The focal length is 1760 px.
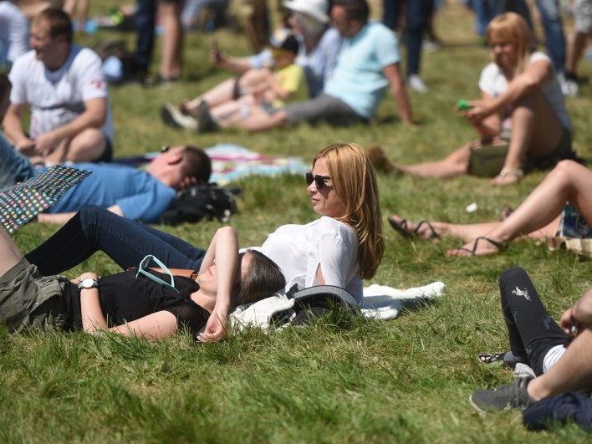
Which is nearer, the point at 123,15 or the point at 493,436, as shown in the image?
the point at 493,436

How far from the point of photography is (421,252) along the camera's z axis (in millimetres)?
10563

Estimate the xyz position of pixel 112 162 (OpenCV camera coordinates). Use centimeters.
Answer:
(-156, -51, 1499)

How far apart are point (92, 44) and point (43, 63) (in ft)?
48.9

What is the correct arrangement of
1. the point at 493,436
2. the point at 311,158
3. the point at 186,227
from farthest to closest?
the point at 311,158 > the point at 186,227 > the point at 493,436

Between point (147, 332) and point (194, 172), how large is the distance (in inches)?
202

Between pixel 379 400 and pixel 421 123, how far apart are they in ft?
41.6

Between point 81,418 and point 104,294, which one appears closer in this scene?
point 81,418

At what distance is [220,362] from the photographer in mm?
7139

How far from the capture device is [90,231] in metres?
8.64

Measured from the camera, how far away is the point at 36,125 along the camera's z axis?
14251 mm

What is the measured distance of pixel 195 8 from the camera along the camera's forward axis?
3300 centimetres

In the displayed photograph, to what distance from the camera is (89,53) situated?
13.8m

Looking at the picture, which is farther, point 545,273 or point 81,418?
point 545,273

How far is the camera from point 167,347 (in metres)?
7.22

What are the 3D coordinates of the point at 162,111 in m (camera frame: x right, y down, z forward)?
(-1.44, -1.19, 18.97)

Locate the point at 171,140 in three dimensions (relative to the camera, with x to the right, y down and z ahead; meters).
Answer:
(-1.24, -0.81, 17.56)

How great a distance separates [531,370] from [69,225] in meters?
2.79

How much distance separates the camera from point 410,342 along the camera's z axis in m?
7.48

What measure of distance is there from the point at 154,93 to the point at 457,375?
16.0 meters

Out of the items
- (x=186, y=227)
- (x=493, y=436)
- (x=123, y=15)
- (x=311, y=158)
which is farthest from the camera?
(x=123, y=15)

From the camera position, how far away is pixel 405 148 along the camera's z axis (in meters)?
16.7

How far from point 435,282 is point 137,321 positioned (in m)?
2.48
